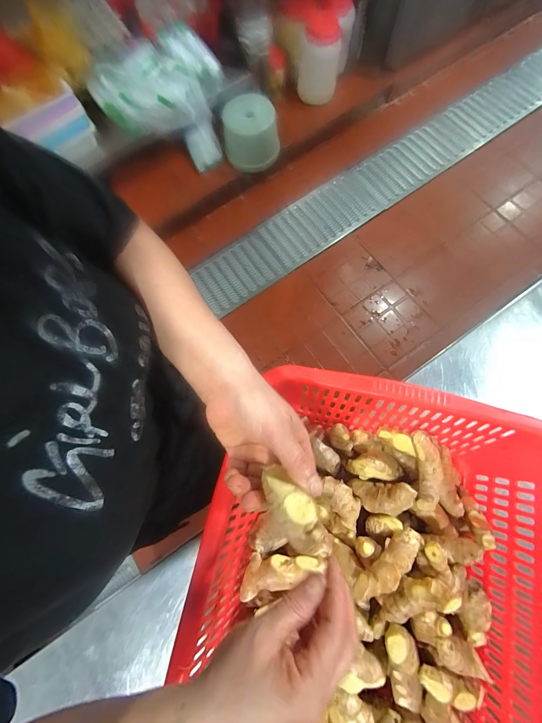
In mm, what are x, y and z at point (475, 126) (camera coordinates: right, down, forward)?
(1096, -1261, 1654)

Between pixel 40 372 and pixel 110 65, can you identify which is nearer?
pixel 40 372

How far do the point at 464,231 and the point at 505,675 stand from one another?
1672 mm

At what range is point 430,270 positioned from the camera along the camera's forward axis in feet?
4.67

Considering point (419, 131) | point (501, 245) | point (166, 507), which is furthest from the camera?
point (419, 131)

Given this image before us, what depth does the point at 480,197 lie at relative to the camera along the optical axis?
5.013 ft

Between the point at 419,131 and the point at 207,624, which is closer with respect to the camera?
the point at 207,624

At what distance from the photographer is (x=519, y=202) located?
153.5 centimetres

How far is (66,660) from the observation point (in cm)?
37.5

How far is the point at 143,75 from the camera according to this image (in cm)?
126.8

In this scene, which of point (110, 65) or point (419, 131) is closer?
point (110, 65)

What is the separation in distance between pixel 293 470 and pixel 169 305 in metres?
0.17

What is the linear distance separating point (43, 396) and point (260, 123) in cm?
163.6

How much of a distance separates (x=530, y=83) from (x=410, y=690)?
8.802 ft

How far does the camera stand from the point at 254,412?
234mm

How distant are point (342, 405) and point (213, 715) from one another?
271 mm

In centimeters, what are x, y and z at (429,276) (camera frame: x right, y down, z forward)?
(72.6, -38.8, 141.1)

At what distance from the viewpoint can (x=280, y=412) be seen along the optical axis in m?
0.24

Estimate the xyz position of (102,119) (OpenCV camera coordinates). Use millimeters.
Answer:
(-708, -1018, 1297)

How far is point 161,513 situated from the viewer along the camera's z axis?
394mm

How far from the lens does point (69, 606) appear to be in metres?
0.21

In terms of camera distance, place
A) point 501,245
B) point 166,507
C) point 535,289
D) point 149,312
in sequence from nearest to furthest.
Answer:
point 149,312
point 166,507
point 535,289
point 501,245

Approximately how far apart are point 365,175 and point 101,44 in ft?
4.05
